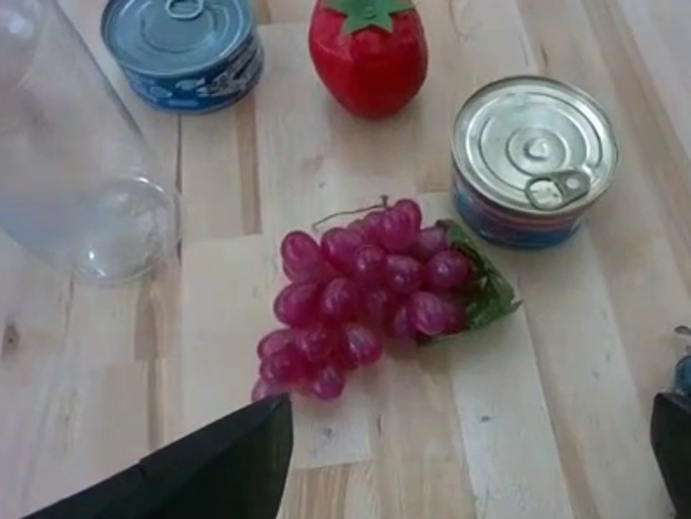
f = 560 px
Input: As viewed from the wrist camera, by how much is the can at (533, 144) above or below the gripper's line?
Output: up 0.040 meters
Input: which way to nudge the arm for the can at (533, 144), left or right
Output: right
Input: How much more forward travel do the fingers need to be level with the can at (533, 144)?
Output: 0.201 meters
